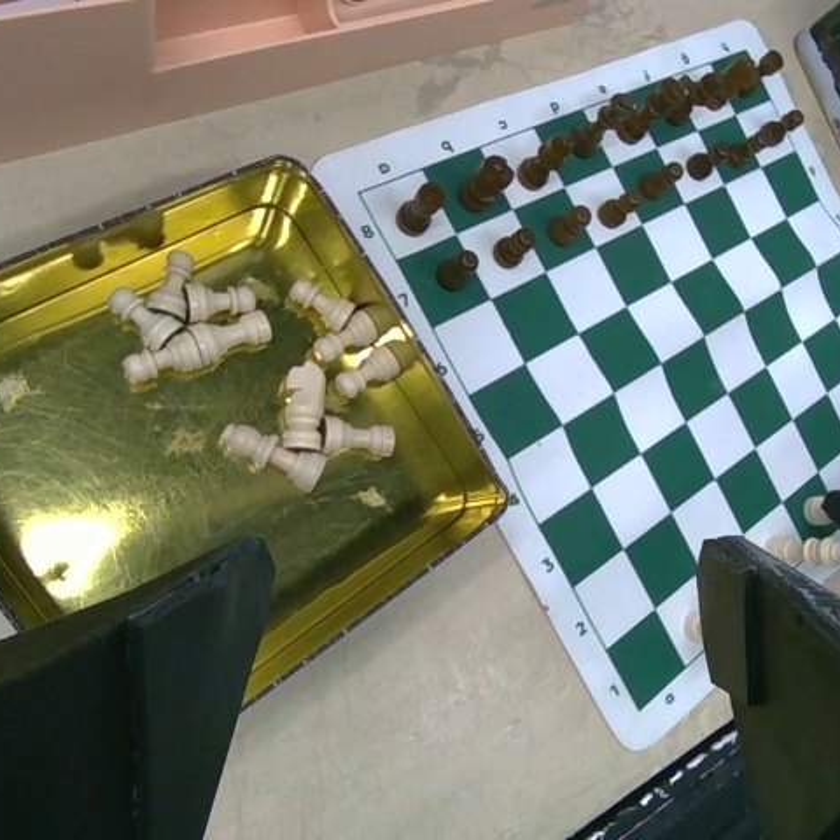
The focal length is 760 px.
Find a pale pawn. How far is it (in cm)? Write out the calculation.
Location: (333, 307)
Edges: (296, 284), (346, 320)
Apparent size = sqrt((346 - 296)^2 + (320 - 284)^2) = 62 px
Physical size: about 2.6 cm
Depth = focal length * physical size / apparent size = 760 * 2.6 / 62 = 31.9 cm
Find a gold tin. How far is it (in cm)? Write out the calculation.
Location: (76, 482)
Edges: (51, 245), (317, 650)
Apparent size = sqrt((317 - 51)^2 + (650 - 245)^2) = 485 px
Physical size: about 17.1 cm
Depth = focal length * physical size / apparent size = 760 * 17.1 / 485 = 26.8 cm
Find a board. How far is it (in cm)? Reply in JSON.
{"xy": [658, 359], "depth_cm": 42.0}
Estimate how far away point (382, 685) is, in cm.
33.3
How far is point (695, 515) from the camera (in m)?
0.420
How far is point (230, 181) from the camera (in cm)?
28.5
